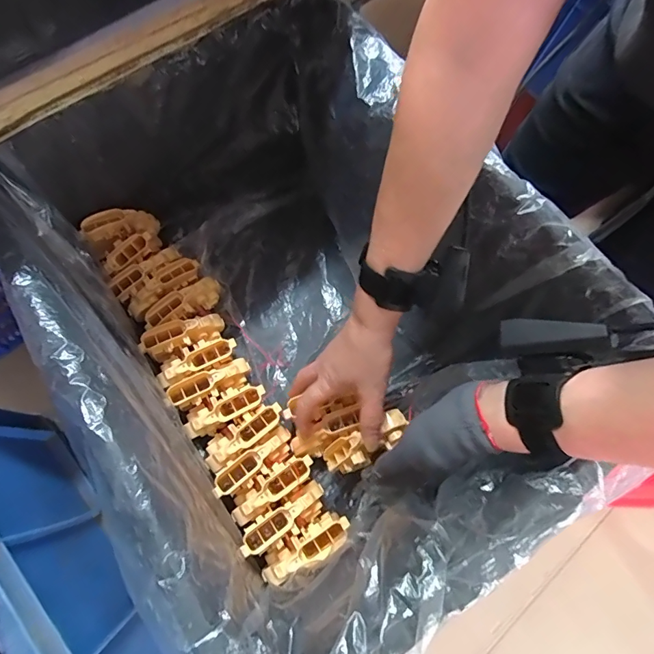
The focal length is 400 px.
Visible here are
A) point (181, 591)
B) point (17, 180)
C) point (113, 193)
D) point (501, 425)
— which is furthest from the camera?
point (113, 193)

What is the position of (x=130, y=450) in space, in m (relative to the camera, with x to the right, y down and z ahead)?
(-0.143, 0.089, 0.278)

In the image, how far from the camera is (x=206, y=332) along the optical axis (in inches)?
19.25

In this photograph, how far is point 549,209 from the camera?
364mm

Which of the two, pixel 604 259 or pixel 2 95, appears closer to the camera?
pixel 2 95

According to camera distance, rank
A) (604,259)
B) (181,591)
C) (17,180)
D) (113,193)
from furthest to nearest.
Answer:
(113,193) > (17,180) > (604,259) > (181,591)

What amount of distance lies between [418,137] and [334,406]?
28.5 centimetres

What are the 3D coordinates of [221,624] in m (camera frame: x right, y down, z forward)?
(-0.068, 0.188, 0.252)

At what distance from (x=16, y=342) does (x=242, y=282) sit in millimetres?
784

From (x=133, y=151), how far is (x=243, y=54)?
16.6cm

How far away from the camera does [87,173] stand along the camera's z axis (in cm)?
43.4

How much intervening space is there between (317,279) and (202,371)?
0.683 ft

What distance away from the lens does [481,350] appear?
1.624 feet

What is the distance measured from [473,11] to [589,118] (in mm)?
348

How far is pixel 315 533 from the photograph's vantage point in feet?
1.37

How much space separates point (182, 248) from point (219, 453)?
294mm

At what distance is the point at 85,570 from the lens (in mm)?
390

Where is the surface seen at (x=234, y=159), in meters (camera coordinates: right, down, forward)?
(-0.128, -0.227, 0.530)

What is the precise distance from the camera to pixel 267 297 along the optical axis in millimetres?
559

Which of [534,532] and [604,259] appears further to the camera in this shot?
[604,259]

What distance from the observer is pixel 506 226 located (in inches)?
14.94

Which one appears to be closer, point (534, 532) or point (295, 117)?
point (534, 532)

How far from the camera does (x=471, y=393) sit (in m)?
0.34
